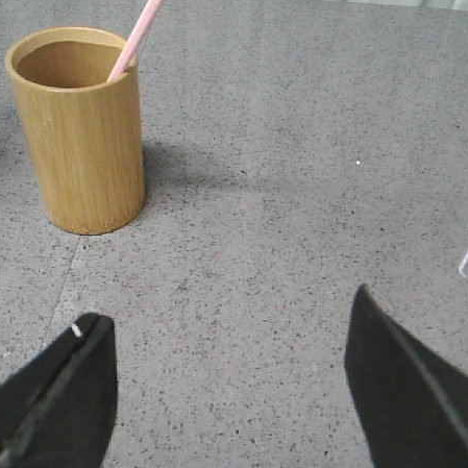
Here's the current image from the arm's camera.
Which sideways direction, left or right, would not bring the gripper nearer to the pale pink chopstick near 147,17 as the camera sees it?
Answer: right
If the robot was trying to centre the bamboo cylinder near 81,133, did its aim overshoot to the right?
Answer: yes
